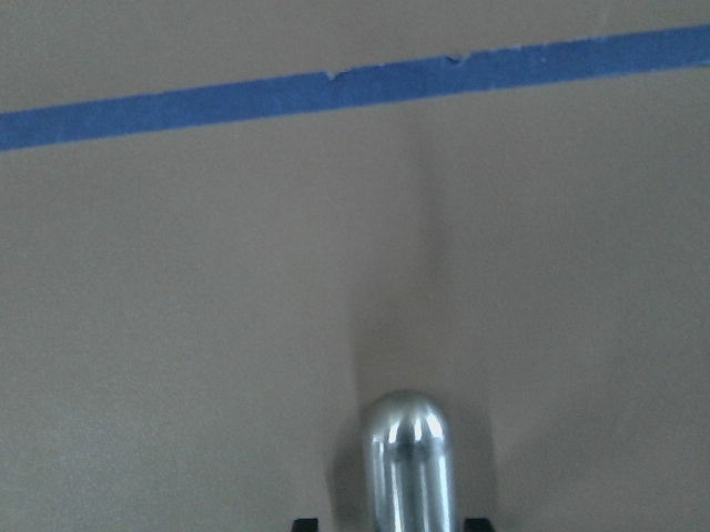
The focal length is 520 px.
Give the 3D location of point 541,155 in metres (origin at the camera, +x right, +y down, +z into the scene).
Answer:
(0.049, -0.030, 0.136)

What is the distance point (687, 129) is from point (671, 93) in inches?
0.40

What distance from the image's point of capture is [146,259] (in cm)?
14.6

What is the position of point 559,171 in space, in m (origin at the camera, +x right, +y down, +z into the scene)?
(0.054, -0.026, 0.137)

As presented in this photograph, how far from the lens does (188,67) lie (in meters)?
0.135

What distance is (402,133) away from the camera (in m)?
0.136

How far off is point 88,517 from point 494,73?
0.591ft

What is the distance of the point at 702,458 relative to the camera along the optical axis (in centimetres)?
15.2

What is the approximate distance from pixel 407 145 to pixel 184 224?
6.5cm

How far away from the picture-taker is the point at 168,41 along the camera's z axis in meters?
0.134

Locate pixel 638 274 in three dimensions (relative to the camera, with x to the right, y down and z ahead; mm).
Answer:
(78, 1, 141)

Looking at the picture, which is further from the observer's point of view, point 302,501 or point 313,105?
point 302,501

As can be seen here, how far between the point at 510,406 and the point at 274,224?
0.282 ft

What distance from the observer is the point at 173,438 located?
0.157 m

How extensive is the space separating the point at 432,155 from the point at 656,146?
0.058m

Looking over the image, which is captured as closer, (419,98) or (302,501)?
(419,98)

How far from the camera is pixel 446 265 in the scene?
143mm

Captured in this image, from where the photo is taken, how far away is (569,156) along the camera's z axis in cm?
13.6

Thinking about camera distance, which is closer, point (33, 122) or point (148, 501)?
point (33, 122)

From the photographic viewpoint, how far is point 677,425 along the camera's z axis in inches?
5.89

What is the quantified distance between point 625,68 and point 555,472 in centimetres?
11.5
